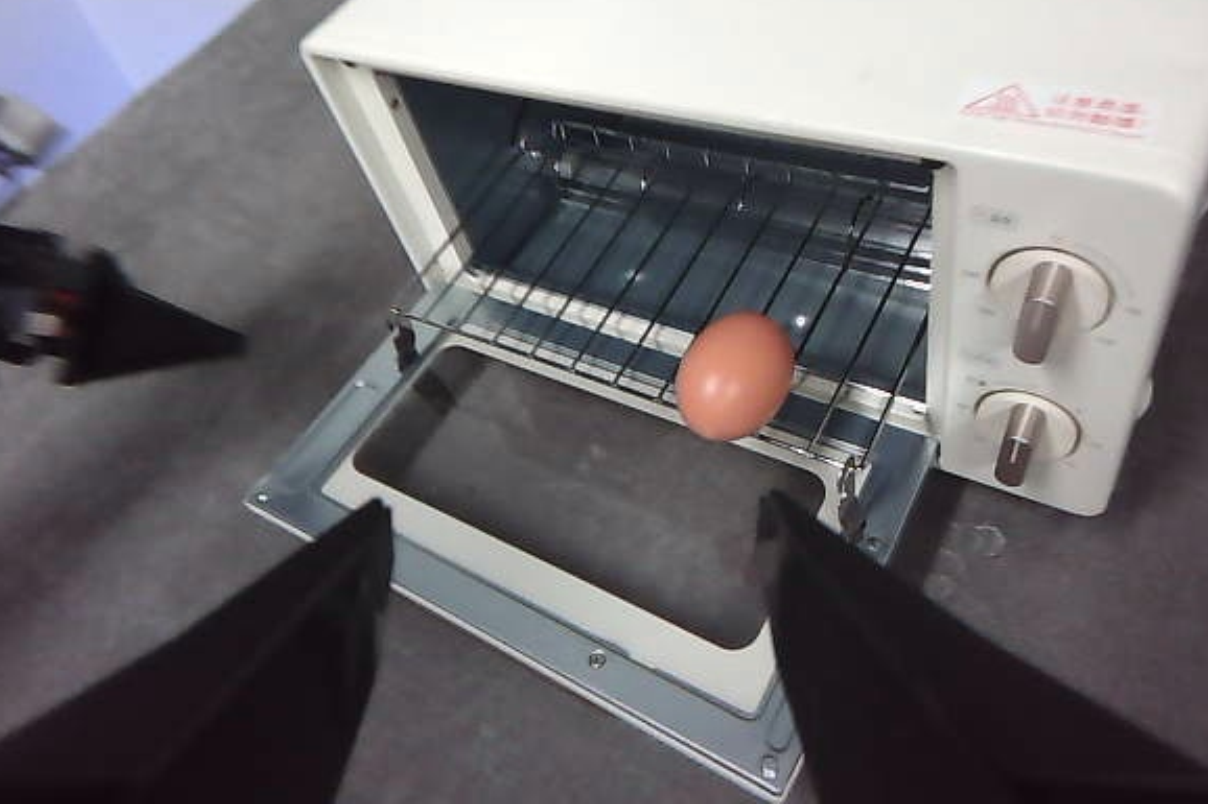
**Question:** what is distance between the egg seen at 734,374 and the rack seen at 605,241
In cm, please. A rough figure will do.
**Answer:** 20 centimetres

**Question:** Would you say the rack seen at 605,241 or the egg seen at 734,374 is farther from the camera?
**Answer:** The rack

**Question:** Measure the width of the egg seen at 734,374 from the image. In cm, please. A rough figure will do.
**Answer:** 4 centimetres

